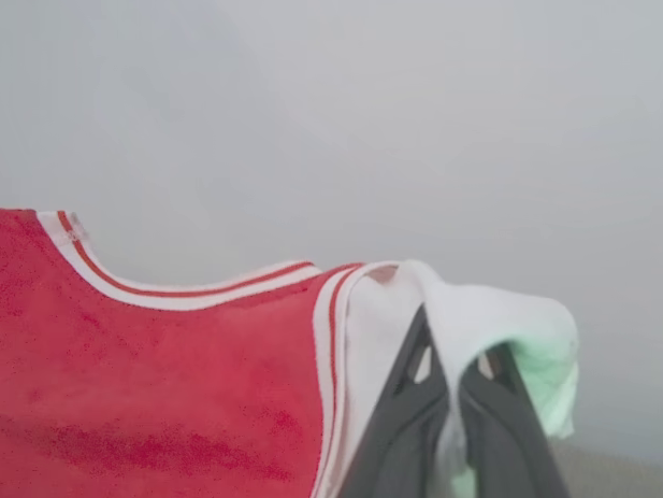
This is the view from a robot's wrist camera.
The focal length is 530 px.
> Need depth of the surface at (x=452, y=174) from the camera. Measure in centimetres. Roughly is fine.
It's 48 centimetres away.
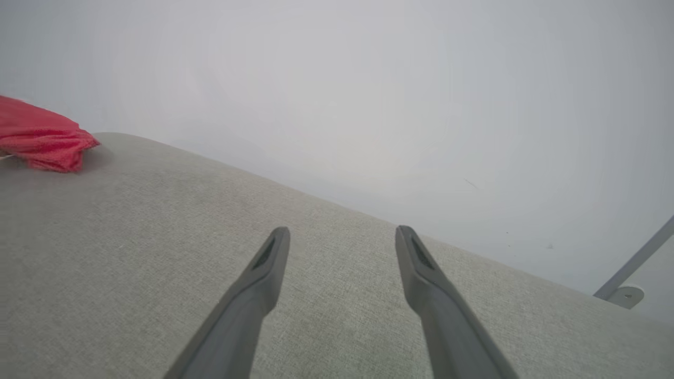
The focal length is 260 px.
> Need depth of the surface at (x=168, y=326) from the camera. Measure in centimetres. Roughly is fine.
It's 18 centimetres away.
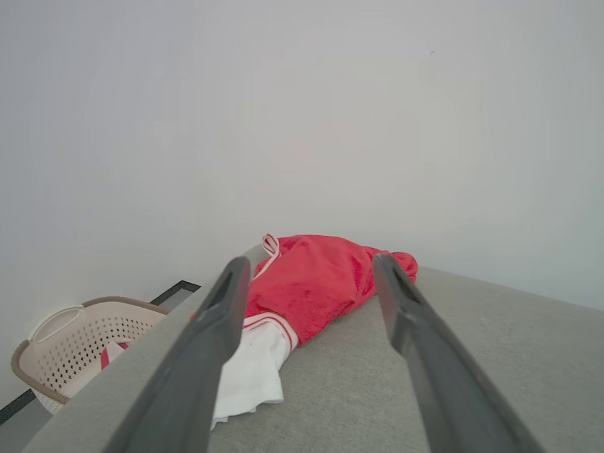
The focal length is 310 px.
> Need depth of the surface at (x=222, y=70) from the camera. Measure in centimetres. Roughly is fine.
It's 70 centimetres away.
